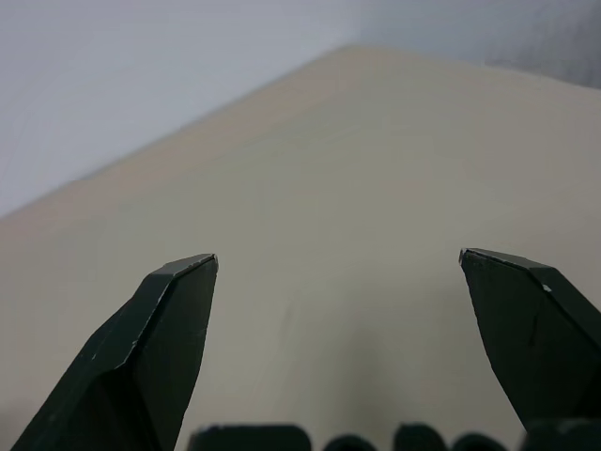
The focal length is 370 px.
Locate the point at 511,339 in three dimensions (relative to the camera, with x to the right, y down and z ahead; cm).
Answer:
(4.7, 2.5, 8.0)

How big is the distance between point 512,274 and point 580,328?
0.061 ft

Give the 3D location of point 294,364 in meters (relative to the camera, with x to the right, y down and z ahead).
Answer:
(-0.001, 0.067, 0.179)

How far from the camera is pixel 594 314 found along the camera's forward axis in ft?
0.21

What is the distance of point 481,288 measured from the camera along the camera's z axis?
9.3cm

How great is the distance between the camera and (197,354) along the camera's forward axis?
86mm

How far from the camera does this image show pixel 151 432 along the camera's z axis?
6.3cm

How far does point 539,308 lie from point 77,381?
0.08 m

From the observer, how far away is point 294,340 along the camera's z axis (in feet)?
0.62

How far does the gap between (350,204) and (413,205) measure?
45mm

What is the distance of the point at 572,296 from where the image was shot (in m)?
0.07

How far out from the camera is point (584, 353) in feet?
0.20

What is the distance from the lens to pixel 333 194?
28.2cm

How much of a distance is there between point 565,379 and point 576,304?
0.01 metres

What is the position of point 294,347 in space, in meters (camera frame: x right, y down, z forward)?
(-0.001, 0.061, 0.187)

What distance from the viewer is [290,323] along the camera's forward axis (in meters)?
0.20

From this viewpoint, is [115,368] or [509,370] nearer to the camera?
[115,368]

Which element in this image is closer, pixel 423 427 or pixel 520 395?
pixel 423 427
